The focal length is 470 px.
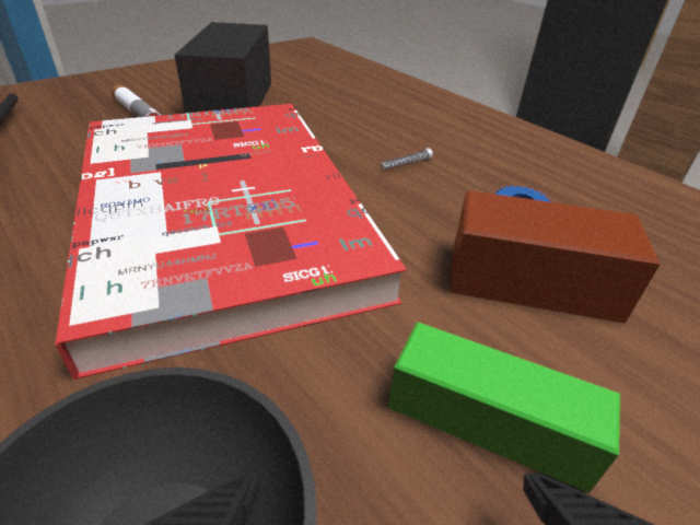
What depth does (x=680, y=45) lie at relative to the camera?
3.855 feet

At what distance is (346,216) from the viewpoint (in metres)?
0.253

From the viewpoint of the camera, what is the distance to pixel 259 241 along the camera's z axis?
23.3 centimetres

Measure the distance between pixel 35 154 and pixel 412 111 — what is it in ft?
1.003

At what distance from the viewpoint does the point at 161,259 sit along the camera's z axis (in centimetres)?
21.8

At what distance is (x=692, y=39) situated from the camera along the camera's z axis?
1152 millimetres

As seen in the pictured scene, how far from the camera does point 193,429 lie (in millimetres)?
159

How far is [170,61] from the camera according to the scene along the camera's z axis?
516 millimetres

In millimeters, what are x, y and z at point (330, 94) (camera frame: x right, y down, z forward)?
(-19, -163, 458)

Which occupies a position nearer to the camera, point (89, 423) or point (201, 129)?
point (89, 423)

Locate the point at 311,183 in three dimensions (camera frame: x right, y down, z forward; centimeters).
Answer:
(-2.3, -4.7, 27.9)

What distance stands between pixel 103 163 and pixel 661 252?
33.8cm

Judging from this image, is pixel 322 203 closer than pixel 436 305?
No

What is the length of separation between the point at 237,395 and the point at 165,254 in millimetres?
99

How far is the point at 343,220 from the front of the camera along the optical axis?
25.0cm

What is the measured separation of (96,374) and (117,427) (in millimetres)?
51

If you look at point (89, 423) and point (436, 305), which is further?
point (436, 305)

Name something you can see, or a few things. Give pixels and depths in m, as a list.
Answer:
- block [508,406]: 0.158 m
- bolt [408,160]: 0.343 m
- box [224,68]: 0.363 m
- book [212,238]: 0.232 m
- marker [132,102]: 0.390 m
